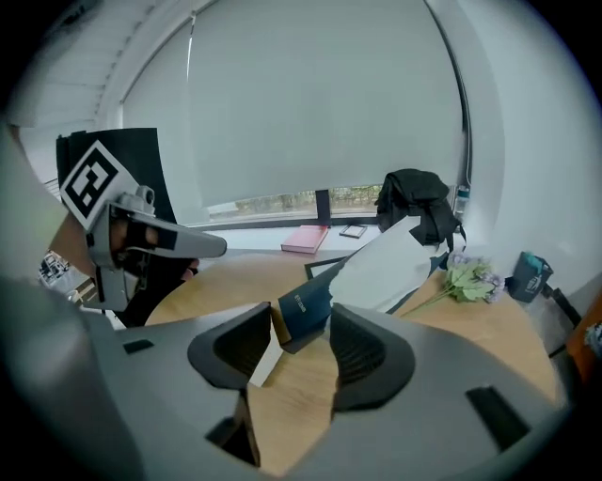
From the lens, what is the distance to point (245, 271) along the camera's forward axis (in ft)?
1.490

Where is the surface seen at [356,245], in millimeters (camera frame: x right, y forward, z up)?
(247, 632, -32)

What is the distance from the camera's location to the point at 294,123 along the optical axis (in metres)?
0.597

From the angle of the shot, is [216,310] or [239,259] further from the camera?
[239,259]

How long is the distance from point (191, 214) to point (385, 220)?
1.290m

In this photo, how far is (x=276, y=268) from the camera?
1.478ft

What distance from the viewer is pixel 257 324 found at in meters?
0.088

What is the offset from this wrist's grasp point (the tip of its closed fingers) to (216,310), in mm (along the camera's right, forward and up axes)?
(-211, 200, -129)

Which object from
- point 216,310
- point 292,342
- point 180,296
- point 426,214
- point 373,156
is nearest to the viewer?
point 292,342

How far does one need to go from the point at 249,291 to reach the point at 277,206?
0.731 metres

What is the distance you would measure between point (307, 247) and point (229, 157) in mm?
684

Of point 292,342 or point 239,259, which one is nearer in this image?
point 292,342

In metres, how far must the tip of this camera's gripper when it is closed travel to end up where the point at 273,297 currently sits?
0.257

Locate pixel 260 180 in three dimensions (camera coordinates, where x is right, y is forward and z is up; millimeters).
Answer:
(-242, 751, 325)

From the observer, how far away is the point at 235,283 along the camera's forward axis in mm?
400

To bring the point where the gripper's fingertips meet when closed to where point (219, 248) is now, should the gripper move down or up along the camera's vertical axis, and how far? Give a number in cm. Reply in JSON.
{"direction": "up", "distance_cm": 4.1}

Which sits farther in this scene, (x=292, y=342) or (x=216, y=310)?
(x=216, y=310)

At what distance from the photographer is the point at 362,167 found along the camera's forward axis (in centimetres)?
64.7

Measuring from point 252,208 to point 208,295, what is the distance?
31.14 inches

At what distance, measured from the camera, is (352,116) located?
54.1cm

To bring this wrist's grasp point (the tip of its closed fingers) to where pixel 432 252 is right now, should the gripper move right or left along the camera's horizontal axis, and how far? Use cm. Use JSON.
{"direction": "right", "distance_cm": 59.2}

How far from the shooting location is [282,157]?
681 millimetres

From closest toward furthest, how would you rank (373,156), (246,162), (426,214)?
(426,214) < (373,156) < (246,162)

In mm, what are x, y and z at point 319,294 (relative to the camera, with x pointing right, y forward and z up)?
(12, 103, -42)

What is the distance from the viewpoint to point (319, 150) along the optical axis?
64.3cm

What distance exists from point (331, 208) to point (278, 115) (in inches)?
23.03

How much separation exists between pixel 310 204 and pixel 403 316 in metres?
0.823
